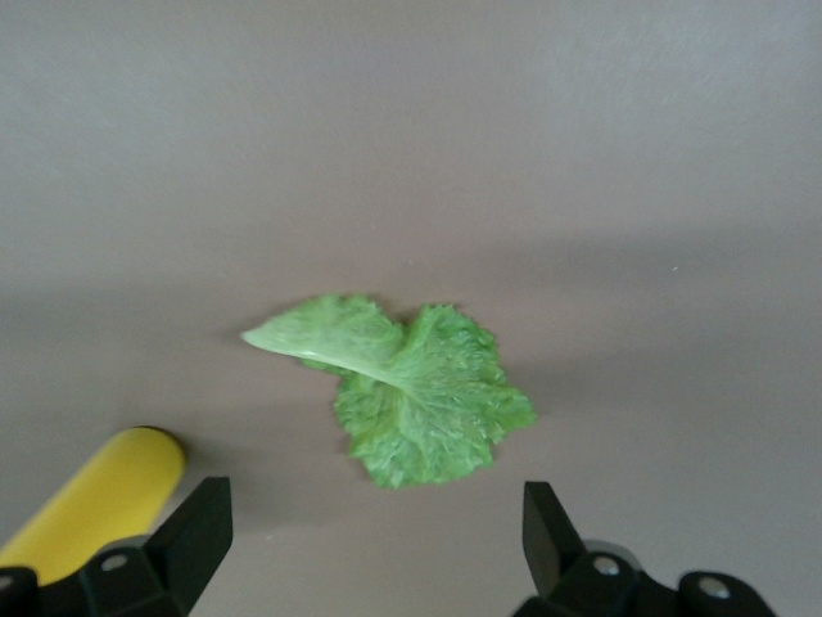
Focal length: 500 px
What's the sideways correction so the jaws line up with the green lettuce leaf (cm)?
2.0 centimeters right
